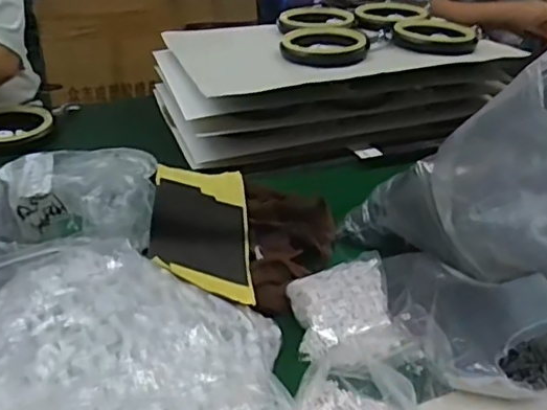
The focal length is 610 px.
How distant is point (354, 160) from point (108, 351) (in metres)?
0.511

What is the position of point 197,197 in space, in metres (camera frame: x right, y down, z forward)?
(-0.080, -0.008, 0.650)

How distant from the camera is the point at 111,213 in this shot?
583 millimetres

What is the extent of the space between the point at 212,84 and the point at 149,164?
13.9 centimetres

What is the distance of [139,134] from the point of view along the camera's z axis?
5.775ft

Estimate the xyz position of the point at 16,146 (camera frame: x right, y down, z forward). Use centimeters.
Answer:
(-36.8, -8.3, 89.3)

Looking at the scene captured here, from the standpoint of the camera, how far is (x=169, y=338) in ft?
1.481

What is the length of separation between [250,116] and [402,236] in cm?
31.3

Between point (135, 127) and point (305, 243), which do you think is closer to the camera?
point (305, 243)

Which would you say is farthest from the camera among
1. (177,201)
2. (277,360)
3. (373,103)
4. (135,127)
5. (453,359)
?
(135,127)

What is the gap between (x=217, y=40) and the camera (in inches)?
37.12

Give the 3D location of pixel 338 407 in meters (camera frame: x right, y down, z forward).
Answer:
(0.050, 0.155, 0.469)

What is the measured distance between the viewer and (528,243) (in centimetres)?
48.4

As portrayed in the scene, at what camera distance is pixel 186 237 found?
0.575 meters

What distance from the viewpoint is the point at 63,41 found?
8.055 ft

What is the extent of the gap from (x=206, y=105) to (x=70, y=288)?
1.224 ft

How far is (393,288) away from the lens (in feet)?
1.848

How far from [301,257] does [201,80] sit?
1.030ft

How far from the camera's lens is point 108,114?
1.782 metres

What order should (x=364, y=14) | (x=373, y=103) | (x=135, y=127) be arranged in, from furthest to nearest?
(x=135, y=127) > (x=364, y=14) > (x=373, y=103)

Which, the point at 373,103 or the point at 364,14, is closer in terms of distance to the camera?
the point at 373,103

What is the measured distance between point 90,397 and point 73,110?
2.195ft
